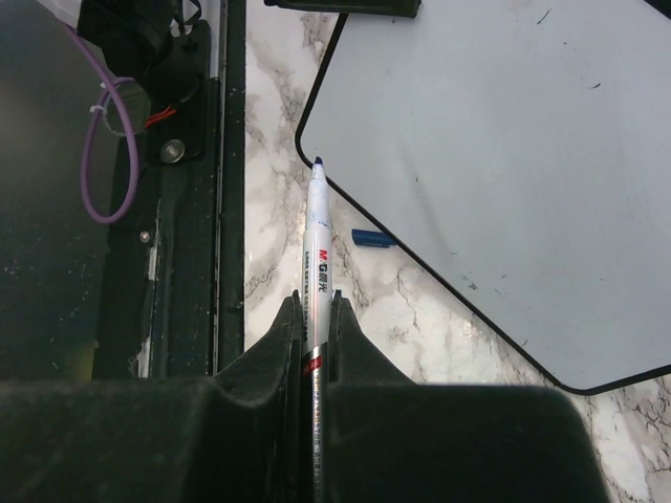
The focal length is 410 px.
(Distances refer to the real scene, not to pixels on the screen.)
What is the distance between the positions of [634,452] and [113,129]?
1.977 feet

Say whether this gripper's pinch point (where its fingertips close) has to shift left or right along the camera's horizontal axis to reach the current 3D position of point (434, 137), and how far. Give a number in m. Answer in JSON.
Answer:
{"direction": "right", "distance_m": 0.067}

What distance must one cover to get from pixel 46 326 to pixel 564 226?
1.604 ft

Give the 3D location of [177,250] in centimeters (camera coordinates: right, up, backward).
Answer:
(-16.7, 0.3, -42.7)

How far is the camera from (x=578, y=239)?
24.5cm

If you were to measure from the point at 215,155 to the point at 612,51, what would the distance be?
1.234ft

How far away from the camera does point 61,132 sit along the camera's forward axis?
0.512 meters

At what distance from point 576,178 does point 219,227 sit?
32.7 centimetres

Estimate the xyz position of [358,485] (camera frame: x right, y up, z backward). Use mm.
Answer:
(1, -16, -28)

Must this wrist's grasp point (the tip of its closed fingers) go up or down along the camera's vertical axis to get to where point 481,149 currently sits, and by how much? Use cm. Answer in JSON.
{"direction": "up", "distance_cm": 8.3}

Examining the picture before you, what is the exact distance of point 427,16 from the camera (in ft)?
0.731

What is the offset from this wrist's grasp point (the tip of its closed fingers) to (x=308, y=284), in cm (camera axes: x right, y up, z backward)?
(-0.4, 1.0, 1.5)

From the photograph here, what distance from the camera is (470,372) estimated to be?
33.2cm

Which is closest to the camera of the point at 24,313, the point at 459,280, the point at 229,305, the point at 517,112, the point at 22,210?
the point at 517,112

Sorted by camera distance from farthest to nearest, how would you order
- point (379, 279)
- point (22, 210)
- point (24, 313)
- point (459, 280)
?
point (22, 210)
point (24, 313)
point (379, 279)
point (459, 280)

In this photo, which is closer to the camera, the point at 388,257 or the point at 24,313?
the point at 388,257

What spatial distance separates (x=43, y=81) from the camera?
549 mm

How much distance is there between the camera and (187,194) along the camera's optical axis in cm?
44.6

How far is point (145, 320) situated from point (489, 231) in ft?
1.084

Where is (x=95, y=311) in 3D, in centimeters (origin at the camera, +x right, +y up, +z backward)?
(-25.1, -6.0, -42.2)

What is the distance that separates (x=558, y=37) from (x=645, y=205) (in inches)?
3.92

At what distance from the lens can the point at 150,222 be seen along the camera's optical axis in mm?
441

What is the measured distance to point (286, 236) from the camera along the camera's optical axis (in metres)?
0.405

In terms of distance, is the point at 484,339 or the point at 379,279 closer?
the point at 484,339

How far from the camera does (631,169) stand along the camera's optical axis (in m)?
0.211

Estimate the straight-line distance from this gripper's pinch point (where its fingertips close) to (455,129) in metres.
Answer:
0.160
